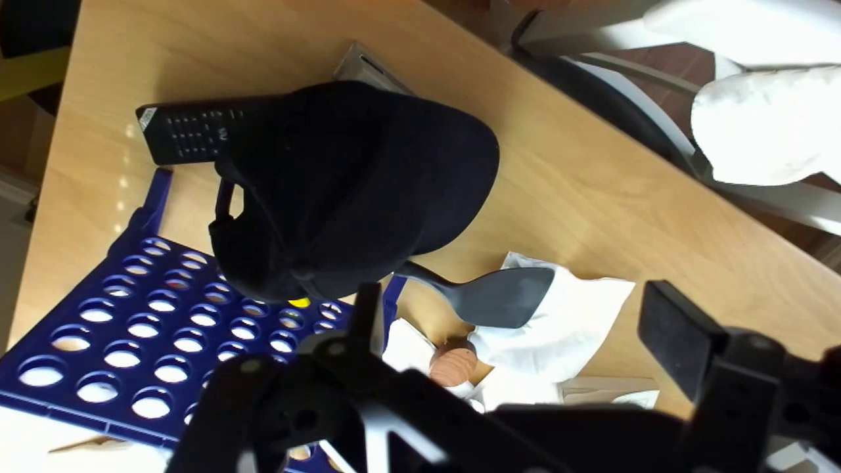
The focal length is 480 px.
Input: Right or left: which direction should I push the black plastic remote control to widen its gap from the photo's centre line?
[A] right
[B] left
Output: B
Input: Picture a shutter sliding down over the image from the top. Which gets covered first: the black plastic remote control or the short reddish-brown cylinder at x=453, y=365?
[A] the short reddish-brown cylinder
[B] the black plastic remote control
Output: B
Input: To slide the black plastic remote control horizontally in the image until it touches the short reddish-brown cylinder at x=453, y=365, which way does the black plastic remote control move, right or left?
[A] left
[B] right
Output: B
Input: Judging sizes from this photo as if everything were the same distance away, would you overestimate or underestimate the size of the short reddish-brown cylinder at x=453, y=365 relative to the black cloth baseball cap at x=341, y=177?
[A] underestimate
[B] overestimate
Output: A
